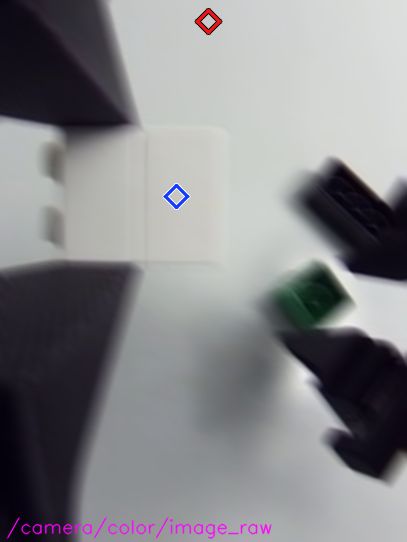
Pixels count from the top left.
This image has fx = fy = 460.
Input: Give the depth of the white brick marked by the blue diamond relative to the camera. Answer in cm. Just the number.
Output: 10
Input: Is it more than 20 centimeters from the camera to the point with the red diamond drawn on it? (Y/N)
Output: Y.
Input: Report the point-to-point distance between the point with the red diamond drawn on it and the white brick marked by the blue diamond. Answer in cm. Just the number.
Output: 27
